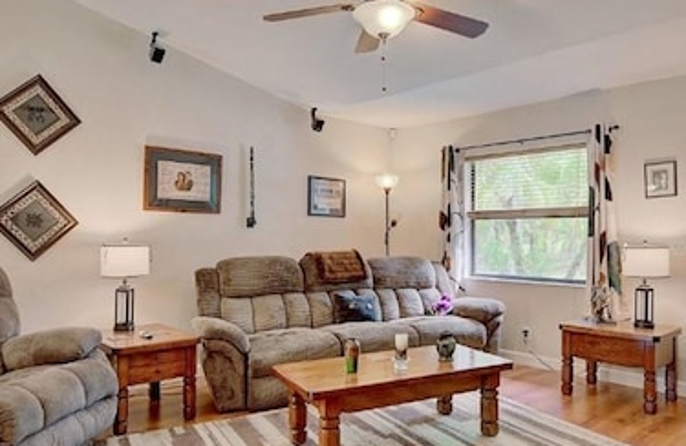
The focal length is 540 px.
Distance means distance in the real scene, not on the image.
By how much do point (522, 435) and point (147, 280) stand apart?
2939mm

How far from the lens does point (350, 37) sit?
3831mm

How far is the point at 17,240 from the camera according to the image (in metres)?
3.69

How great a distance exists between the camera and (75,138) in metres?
3.95

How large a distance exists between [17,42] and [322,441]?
324cm

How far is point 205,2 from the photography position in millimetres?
3631

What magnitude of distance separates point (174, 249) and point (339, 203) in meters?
1.82

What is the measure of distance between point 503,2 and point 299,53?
5.38 feet

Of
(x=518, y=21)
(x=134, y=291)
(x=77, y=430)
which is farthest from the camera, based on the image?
(x=134, y=291)

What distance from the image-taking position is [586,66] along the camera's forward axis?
13.0ft

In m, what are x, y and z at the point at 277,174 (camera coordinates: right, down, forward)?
(-0.61, -0.45, 5.11)

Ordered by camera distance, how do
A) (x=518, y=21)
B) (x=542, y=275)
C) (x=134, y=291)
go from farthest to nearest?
(x=542, y=275) > (x=134, y=291) > (x=518, y=21)

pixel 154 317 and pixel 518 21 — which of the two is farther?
pixel 154 317

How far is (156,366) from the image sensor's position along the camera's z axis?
345 cm

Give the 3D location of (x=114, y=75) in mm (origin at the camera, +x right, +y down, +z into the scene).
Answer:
(-1695, -1094, 4128)

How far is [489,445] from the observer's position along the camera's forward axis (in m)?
3.01

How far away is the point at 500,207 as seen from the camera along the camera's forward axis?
527 cm

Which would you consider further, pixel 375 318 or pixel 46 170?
pixel 375 318

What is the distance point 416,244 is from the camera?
5.92 meters

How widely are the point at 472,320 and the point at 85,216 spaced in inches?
127

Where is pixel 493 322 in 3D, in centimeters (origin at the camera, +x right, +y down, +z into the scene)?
(135, 89, 476)

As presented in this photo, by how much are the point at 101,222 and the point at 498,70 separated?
10.4 feet

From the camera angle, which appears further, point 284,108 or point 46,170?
point 284,108
